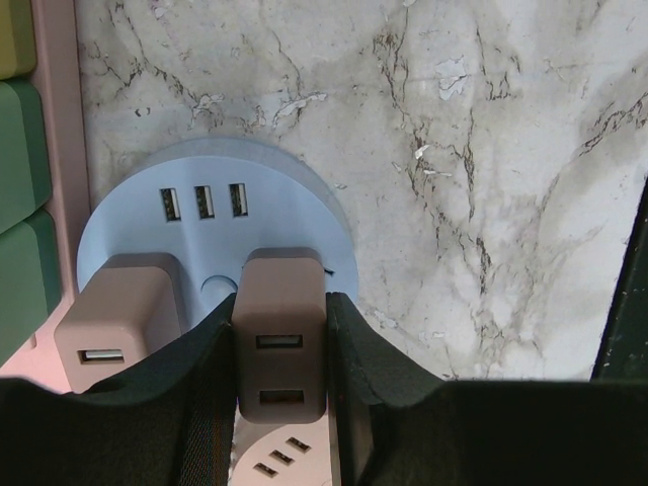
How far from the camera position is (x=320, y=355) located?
119mm

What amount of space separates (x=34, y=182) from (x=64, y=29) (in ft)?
0.170

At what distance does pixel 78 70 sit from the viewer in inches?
5.99

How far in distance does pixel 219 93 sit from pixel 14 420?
5.91 inches

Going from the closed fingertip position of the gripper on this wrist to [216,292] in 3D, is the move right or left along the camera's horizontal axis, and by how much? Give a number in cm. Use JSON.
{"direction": "left", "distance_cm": 2.8}

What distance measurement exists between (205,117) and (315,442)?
155 millimetres

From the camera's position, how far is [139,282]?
137mm

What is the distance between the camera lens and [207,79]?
0.161 meters

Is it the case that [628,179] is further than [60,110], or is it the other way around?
[628,179]

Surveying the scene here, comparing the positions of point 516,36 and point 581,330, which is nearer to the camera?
point 516,36

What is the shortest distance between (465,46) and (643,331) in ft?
0.581

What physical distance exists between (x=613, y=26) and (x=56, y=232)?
0.216 m

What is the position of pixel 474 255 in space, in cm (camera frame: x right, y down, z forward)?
(6.8, 0.6, 20.3)

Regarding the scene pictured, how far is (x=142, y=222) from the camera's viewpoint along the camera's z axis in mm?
153

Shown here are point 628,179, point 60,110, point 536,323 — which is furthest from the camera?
point 536,323

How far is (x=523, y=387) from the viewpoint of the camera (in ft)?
0.114

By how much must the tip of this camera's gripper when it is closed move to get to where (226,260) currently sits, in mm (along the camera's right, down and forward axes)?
(-23, -14, 13)

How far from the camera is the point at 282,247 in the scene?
0.527 feet

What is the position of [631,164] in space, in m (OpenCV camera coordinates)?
(0.130, -0.033, 0.190)

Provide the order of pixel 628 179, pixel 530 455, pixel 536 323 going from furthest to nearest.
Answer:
1. pixel 536 323
2. pixel 628 179
3. pixel 530 455

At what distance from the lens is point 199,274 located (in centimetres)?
16.4

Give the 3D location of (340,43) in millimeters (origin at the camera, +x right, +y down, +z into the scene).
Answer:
(6, -73, 160)

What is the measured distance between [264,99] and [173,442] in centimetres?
13.4

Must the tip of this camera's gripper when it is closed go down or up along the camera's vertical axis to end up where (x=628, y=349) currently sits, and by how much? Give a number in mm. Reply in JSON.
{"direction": "down", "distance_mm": 36}

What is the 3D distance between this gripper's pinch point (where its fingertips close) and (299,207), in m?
0.034

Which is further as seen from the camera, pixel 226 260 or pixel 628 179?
pixel 628 179

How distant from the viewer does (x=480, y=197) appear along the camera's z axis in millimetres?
191
